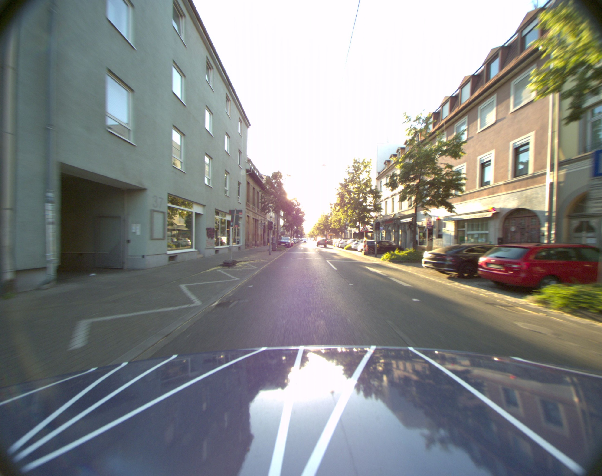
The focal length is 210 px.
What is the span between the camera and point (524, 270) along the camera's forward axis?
5.97m

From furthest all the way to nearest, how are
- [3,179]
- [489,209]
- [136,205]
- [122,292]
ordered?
[489,209] → [136,205] → [122,292] → [3,179]

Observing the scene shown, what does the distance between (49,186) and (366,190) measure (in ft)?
89.4

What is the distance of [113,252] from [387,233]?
32.5 metres

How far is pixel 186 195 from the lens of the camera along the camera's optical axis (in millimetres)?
11183

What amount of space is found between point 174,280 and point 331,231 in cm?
5681

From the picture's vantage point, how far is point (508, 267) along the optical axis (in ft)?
20.7

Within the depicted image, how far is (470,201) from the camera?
16027mm

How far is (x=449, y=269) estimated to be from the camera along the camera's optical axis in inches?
338

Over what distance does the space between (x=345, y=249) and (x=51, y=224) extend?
27370 millimetres

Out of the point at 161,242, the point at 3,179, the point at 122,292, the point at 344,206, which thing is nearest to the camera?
the point at 3,179

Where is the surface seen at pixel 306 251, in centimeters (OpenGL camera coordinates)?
(50, -129, -2521)

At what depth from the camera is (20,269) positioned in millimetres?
4676

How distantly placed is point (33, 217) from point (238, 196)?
1546 centimetres

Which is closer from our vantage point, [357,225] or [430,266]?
[430,266]

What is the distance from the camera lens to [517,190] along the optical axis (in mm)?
12589

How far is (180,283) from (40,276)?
3091 millimetres

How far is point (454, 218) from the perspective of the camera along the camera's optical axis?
1729cm

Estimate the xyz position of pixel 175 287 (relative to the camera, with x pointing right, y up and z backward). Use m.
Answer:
(-4.04, -1.50, -6.71)

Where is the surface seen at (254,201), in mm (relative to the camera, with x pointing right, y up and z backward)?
(-6103, 4936, -26984)

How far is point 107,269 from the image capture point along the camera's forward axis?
321 inches

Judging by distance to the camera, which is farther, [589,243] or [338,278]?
[589,243]

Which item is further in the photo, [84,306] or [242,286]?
[242,286]
